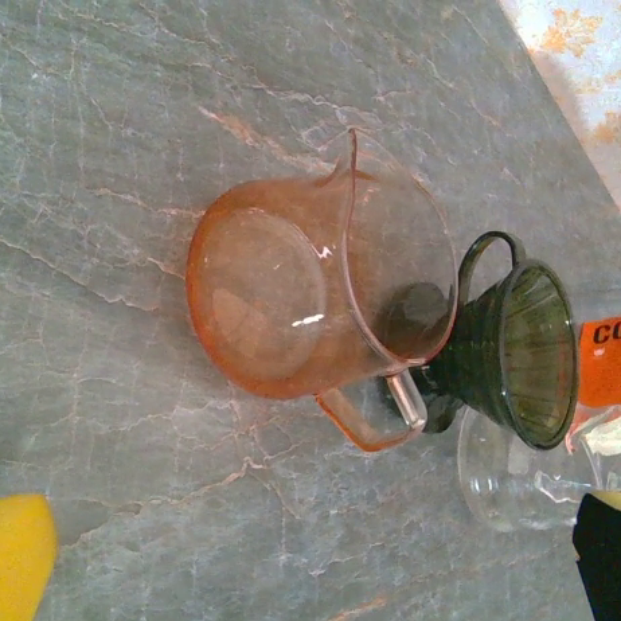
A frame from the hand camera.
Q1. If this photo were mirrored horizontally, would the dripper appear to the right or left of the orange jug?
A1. left

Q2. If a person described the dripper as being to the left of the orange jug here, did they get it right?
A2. no

